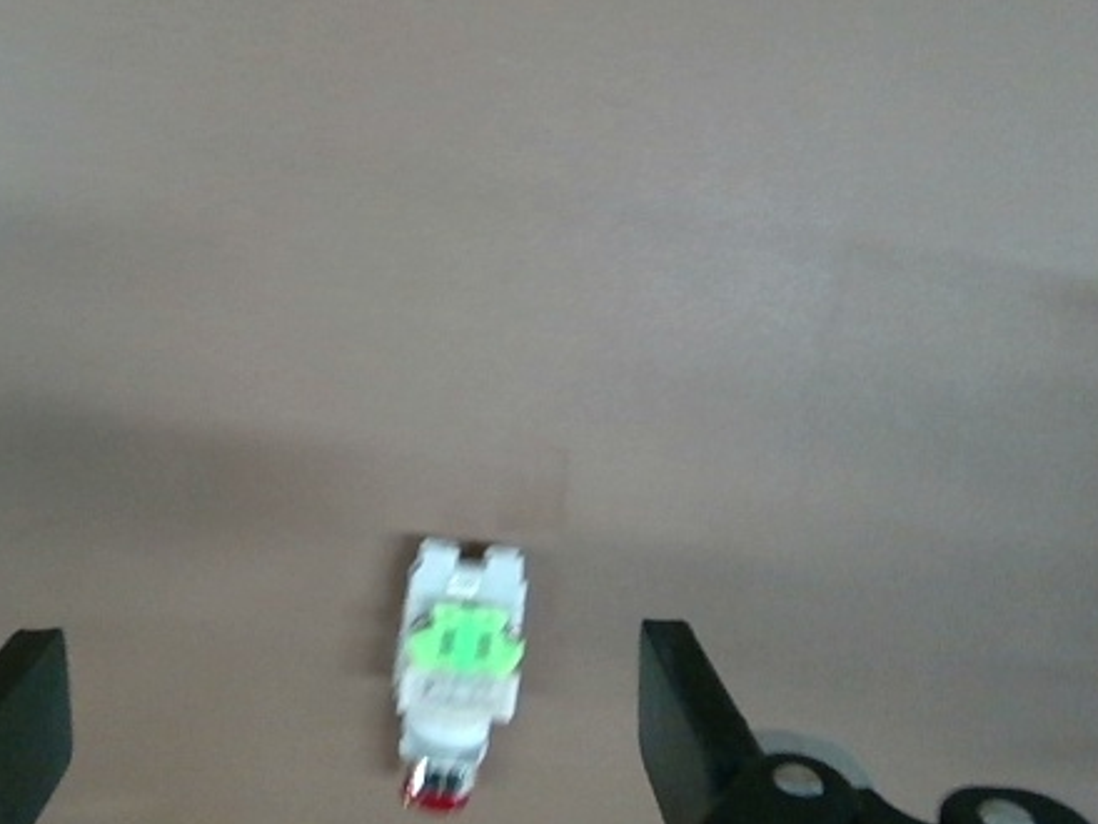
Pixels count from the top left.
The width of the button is 4 cm.
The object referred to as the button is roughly 8 cm long.
